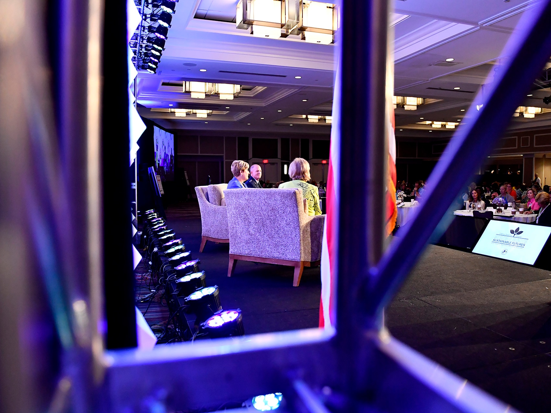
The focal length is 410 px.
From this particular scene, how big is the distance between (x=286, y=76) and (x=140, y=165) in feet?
10.6

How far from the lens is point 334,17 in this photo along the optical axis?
17.1 feet

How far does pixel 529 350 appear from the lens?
2.15 meters

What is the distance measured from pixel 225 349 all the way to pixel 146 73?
8.34 meters

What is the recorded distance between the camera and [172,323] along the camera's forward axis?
2510 millimetres

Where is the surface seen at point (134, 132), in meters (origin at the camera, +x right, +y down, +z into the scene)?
(-0.18, -0.10, 0.54)

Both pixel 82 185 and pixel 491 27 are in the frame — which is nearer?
pixel 82 185

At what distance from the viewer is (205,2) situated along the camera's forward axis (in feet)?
16.9

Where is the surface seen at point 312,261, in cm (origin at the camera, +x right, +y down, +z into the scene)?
(35, 51, 380)

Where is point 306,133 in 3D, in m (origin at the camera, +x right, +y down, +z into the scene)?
(1.32, -3.07, 17.26)

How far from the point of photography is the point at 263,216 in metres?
3.76

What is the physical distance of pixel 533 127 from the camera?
46.9 feet

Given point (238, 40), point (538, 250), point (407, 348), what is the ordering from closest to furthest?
point (407, 348) < point (538, 250) < point (238, 40)

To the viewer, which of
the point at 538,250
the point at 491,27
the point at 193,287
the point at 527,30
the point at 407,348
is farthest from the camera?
the point at 491,27

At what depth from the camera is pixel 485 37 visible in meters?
5.43

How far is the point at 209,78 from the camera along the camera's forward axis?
7841mm

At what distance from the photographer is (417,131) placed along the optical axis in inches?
691

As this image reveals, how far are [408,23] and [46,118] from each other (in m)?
6.12

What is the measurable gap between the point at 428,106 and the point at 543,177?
21.3 feet

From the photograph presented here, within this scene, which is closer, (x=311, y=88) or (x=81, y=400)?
(x=81, y=400)

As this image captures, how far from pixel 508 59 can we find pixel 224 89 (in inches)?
386

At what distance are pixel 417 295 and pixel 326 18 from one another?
373 cm
